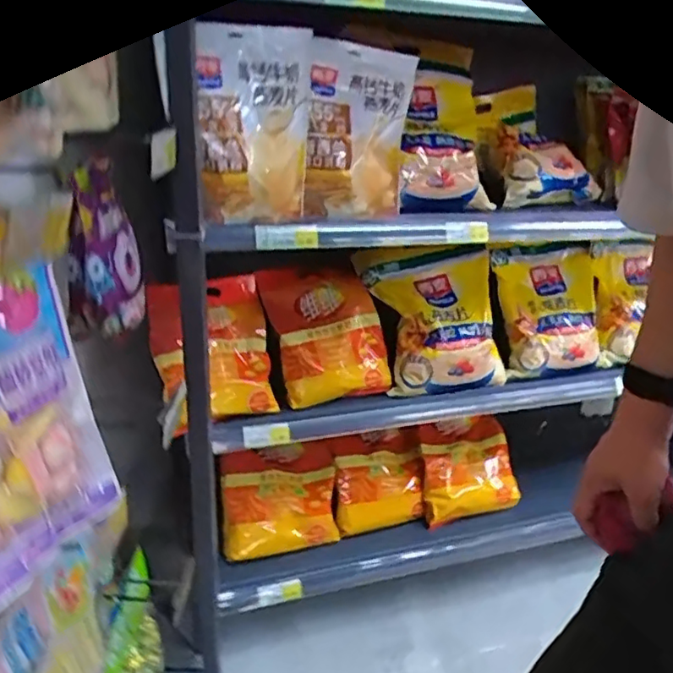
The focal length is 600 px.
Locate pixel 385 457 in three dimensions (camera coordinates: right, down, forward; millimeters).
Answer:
(108, 269, 1337)

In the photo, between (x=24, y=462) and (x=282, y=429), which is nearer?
(x=24, y=462)

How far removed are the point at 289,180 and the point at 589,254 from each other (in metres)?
0.758

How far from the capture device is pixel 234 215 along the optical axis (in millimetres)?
918

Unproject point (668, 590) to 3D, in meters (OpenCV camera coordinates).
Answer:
(0.325, 0.249, 0.589)

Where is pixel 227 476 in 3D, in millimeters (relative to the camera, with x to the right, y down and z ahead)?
(-219, 282, 1214)

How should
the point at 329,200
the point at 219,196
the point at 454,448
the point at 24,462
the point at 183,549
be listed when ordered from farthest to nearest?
the point at 183,549 → the point at 454,448 → the point at 329,200 → the point at 219,196 → the point at 24,462

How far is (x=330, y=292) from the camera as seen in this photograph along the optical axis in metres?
1.225

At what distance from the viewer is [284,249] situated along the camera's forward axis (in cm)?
98.0

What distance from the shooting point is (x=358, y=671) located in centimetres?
122.2

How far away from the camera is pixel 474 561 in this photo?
1389mm

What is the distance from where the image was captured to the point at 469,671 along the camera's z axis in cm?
122.7

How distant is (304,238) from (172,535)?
3.050 ft

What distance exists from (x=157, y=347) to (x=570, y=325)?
0.854m

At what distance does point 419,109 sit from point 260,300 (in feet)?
1.581

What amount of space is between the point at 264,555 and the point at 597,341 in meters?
0.849

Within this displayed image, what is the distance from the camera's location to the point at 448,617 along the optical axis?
1317 millimetres

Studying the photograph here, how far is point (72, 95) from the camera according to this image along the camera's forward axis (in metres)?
0.592

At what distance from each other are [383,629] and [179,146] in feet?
3.495

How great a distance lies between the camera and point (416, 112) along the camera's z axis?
1154mm

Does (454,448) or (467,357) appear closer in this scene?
(467,357)

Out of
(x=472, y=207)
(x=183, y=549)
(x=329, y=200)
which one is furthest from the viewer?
(x=183, y=549)
